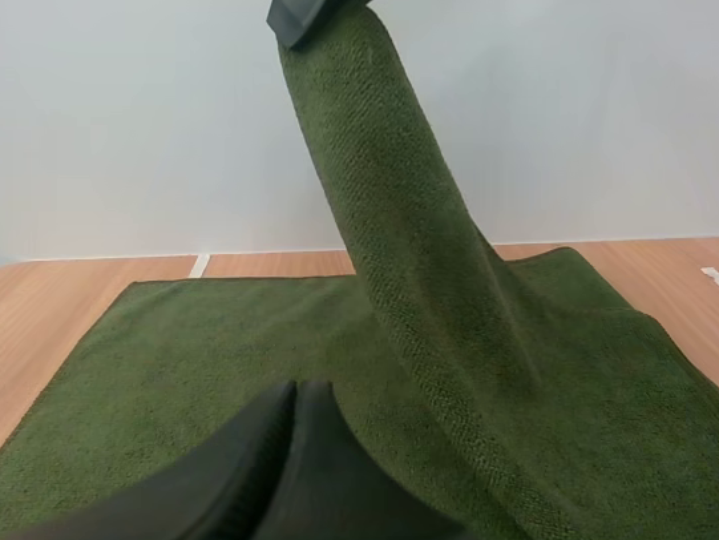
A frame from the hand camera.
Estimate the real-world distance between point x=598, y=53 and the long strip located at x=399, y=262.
about 12.2 in
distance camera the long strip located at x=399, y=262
about 8.6 in
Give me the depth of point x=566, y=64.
about 16.3 in
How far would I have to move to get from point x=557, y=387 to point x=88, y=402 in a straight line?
about 11.5 in
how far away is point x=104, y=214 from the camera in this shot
about 18.8 in
